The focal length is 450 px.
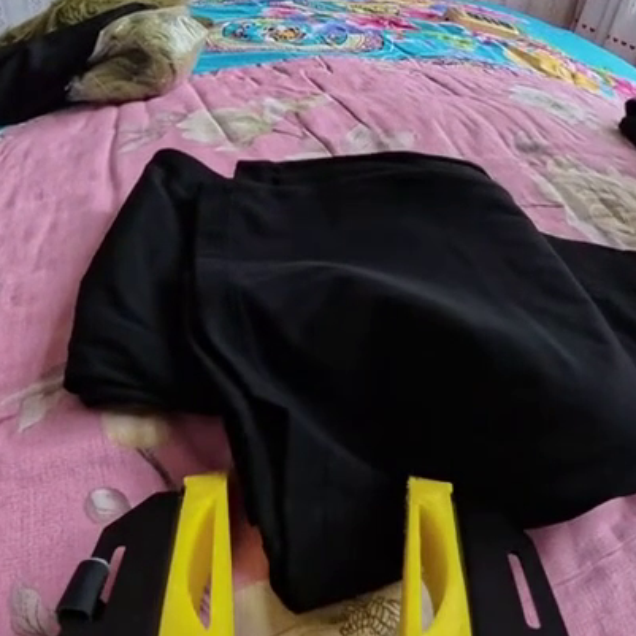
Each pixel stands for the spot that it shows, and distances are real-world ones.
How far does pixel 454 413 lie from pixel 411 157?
0.214 metres

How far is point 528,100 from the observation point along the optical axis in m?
0.599

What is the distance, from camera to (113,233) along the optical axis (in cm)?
26.0

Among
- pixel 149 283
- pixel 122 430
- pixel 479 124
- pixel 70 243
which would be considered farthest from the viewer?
pixel 479 124

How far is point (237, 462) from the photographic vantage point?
16.9 cm

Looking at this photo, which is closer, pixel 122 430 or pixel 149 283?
pixel 122 430

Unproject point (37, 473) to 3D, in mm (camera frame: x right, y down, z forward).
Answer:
(-127, 60, 169)

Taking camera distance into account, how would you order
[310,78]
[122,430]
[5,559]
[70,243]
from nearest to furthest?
[5,559]
[122,430]
[70,243]
[310,78]

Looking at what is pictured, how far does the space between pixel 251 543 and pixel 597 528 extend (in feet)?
0.520

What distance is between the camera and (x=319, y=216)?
0.287 metres

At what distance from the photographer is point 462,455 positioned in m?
0.166

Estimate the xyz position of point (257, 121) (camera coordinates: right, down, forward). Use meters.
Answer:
(-0.059, -0.203, 0.449)

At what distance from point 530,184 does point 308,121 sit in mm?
223

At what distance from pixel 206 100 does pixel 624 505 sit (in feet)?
1.791

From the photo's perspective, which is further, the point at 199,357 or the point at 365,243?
the point at 365,243

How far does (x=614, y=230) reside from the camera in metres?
0.377

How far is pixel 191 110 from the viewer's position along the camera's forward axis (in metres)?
0.478

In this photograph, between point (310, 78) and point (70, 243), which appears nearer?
point (70, 243)

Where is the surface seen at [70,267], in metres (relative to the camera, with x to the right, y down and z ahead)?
(-0.162, -0.043, 0.280)

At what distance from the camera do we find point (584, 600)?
14.0cm

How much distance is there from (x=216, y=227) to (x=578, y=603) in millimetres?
275

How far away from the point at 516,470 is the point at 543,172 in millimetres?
385

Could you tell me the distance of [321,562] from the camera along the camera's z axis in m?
0.140
